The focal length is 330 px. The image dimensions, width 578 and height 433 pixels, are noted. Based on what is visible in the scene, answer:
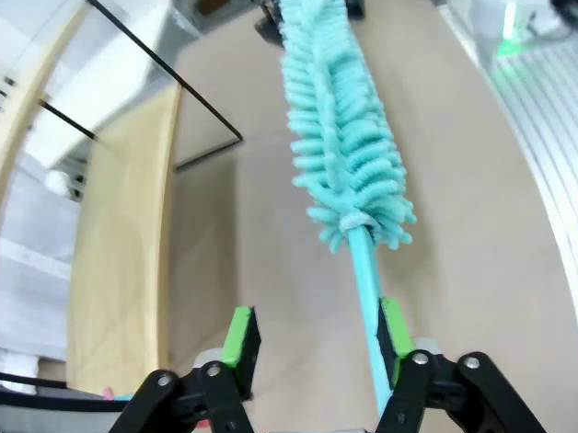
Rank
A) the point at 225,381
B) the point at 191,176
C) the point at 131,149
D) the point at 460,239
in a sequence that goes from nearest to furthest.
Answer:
1. the point at 225,381
2. the point at 460,239
3. the point at 131,149
4. the point at 191,176

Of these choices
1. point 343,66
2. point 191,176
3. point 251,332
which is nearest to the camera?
point 251,332

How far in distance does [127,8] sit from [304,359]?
6.374ft

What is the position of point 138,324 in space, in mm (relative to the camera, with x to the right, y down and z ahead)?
(-151, 108, 300)

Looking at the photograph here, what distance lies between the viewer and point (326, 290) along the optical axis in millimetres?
398

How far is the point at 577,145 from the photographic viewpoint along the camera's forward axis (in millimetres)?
421

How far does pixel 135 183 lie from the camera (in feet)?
1.255

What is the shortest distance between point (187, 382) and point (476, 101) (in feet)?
1.519

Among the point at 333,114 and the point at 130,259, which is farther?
the point at 130,259

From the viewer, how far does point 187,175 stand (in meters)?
0.594

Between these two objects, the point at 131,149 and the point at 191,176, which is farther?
the point at 191,176

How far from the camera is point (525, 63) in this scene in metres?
0.513

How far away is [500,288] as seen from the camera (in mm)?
306

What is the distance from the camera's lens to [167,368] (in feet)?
0.923

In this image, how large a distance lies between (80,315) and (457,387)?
42.3cm

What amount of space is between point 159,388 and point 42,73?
0.283m

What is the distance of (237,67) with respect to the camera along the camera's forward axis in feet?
2.118

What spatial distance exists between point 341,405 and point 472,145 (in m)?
0.354

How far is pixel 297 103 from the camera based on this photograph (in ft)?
0.748

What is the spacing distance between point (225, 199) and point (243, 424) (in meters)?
0.468

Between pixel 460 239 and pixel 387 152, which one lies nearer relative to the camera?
pixel 387 152

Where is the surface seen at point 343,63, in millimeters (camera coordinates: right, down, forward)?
(41, -116, 234)

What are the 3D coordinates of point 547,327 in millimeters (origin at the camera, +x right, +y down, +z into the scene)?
(273, 117, 264)
